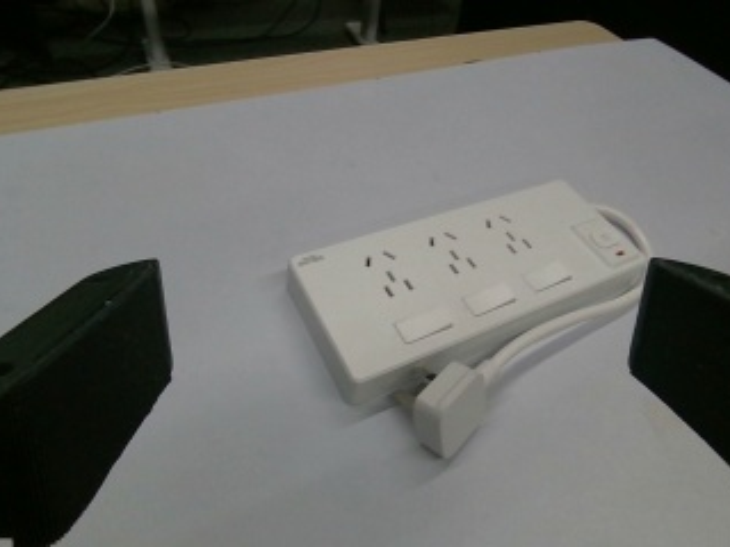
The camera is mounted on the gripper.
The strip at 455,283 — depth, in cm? The depth is 28.0 cm.
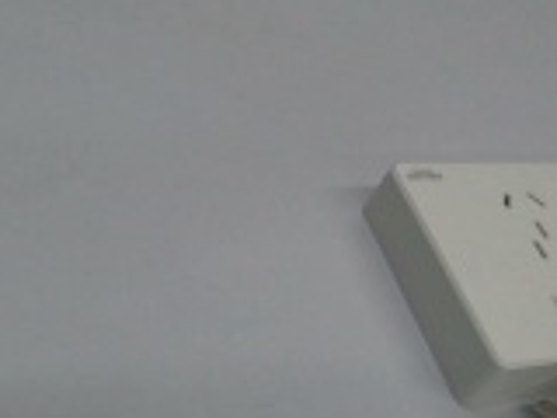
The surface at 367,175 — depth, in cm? The depth is 31.1 cm.
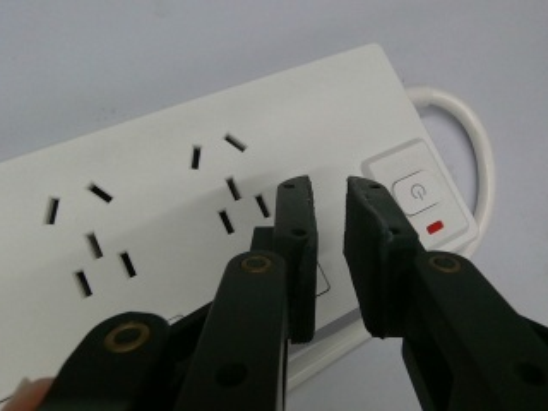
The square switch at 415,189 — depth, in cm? The depth is 12.7 cm.
